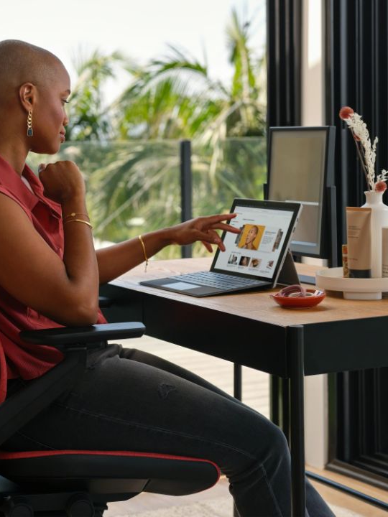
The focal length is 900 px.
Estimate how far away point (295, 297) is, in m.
1.816
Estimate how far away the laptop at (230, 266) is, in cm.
209.8
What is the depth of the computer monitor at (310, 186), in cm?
230.7
